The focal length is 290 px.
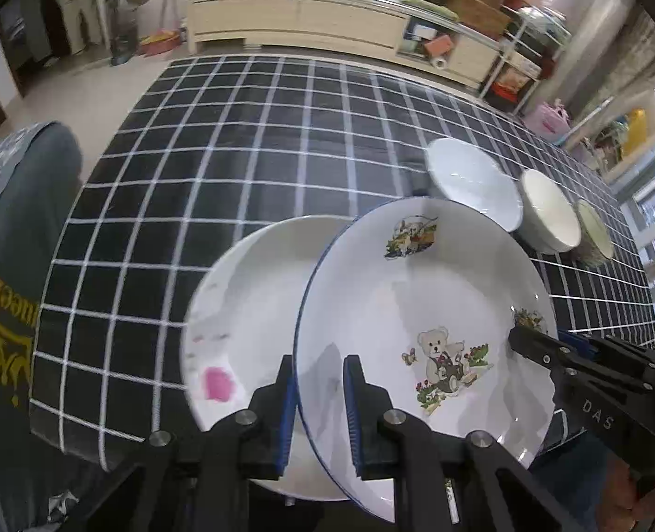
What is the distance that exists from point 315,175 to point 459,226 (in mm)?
167

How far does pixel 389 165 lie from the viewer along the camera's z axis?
30.6cm

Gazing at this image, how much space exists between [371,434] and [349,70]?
1.671 feet

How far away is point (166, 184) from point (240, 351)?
0.19m

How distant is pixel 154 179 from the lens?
24.7 cm

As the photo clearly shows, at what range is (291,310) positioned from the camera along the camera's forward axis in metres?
0.20

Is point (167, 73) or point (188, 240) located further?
point (167, 73)

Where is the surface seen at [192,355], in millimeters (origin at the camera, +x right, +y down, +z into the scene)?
(-80, 52, 148)

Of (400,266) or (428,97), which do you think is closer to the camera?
(400,266)

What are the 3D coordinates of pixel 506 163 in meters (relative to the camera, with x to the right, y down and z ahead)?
(0.292, -0.174, 0.376)

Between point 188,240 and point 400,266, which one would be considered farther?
point 188,240

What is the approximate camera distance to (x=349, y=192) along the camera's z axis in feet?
0.91

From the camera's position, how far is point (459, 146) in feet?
0.89

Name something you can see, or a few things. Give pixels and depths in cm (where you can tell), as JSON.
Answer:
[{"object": "white teddy-bear plate", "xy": [427, 310], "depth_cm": 15.5}, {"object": "black checked cloth", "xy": [224, 139], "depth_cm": 28.4}, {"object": "pink-flower plate", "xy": [242, 310], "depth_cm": 18.7}, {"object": "TV cabinet", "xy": [307, 18]}]

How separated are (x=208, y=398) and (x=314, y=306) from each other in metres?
0.10

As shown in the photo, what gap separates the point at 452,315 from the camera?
15.9 cm

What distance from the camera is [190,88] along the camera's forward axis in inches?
12.77

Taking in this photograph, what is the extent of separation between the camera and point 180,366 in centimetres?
18.2
